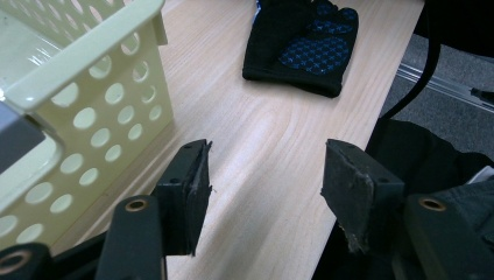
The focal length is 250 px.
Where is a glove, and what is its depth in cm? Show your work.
Location: (301, 43)
Edges: (250, 32), (351, 53)
Size in pixels = sqrt((351 - 250)^2 + (53 - 32)^2) = 103 px
Physical size ≈ 7.7 cm
Depth = focal length * physical size / size in pixels = 250 * 7.7 / 103 = 18.7 cm
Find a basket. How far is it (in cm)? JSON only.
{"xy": [83, 84], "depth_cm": 8.6}
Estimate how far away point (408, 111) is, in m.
0.996
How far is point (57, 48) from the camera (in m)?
0.186
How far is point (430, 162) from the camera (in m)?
0.265
